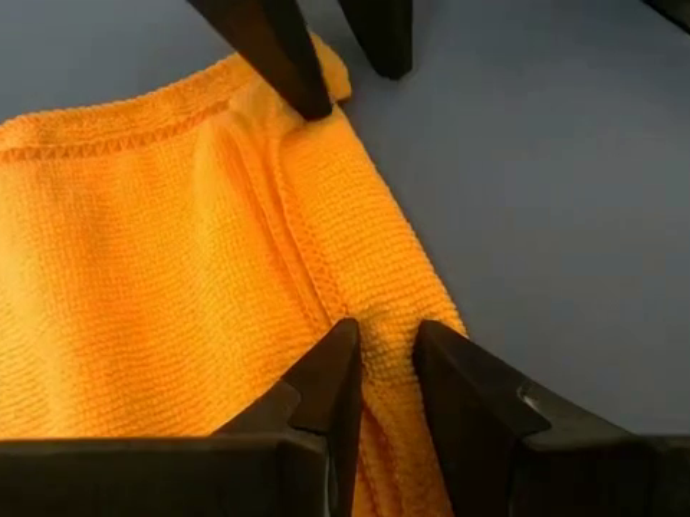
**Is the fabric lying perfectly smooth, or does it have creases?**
It has creases

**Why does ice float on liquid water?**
Ice floats because water expands as it freezes, making ice less dense than liquid water.

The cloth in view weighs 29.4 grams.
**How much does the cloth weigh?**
29.4 grams

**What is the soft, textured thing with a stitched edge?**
An orange towel

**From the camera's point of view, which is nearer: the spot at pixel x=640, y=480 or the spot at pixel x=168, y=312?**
the spot at pixel x=640, y=480

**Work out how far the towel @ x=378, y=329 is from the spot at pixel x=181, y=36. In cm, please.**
11.6 centimetres

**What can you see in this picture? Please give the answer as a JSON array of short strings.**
["orange towel", "black gripper jaws at the bottom", "two dark pointed tips at the top", "grey surface"]

